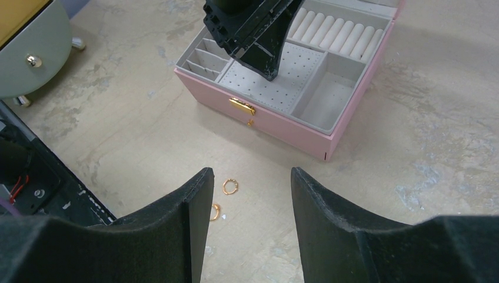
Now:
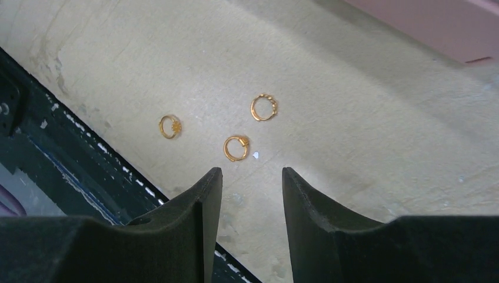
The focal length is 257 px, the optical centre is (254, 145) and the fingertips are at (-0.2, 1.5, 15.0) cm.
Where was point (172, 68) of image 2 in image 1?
[177, 166]
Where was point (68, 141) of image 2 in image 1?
[82, 217]
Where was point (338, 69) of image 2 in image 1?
[269, 165]
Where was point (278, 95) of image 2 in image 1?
[238, 179]
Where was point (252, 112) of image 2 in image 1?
[223, 189]
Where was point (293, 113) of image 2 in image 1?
[247, 189]
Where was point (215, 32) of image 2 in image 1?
[205, 148]
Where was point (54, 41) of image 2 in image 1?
[100, 152]
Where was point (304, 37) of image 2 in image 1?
[252, 150]
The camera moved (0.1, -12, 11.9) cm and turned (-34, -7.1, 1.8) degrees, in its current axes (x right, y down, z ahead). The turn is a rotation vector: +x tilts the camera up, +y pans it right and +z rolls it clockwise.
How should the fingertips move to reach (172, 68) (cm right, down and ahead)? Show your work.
Match in image 1: (177, 166)
Lens distortion: small
With the camera's turn undone = (177, 166) rotated by (34, 7.1, -1.8) degrees = (202, 5)
Shift in y = 5 - 68 = -63 px
Pixels from centre = 5 - 145 = -140 px
Depth = (focal length * move down - pixels from centre * move ahead) / shift = (257 * (-12) - (-140) * 11.9) / (-63) = (-3084 - (-1666)) / (-63) = -1418 / (-63) = 22.5 cm
Right of the camera = (x - centre x) * depth / focal length = (172 - 254) * 22.5 / 257 = -7.2 cm
Down from the camera = (y - centre y) * depth / focal length = (68 - 145) * 22.5 / 257 = -6.7 cm
Offset = (right, down, depth) - fingertips = (-7.2, -6.7, 22.5) - (-0.2, 1.5, 15.0) = (-7.0, -8.2, 7.5) cm
Between the fingers? no
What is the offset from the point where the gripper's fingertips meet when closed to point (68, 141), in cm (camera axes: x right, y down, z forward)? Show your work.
Match in image 1: (82, 217)
Lens distortion: small
With the camera's turn undone = (82, 217) rotated by (34, 7.1, -1.8) degrees = (124, 65)
Shift in y = 65 - 141 = -76 px
Pixels from centre = 65 - 145 = -80 px
Depth = (focal length * move down - pixels from centre * move ahead) / shift = (257 * (-12) - (-80) * 11.9) / (-76) = (-3084 - (-952)) / (-76) = -2132 / (-76) = 28.1 cm
Right of the camera: about -20.7 cm
Down from the camera: about -0.5 cm
Offset = (right, down, depth) - fingertips = (-20.7, -0.5, 28.1) - (-0.2, 1.5, 15.0) = (-20.5, -2.0, 13.1) cm
Between the fingers? no
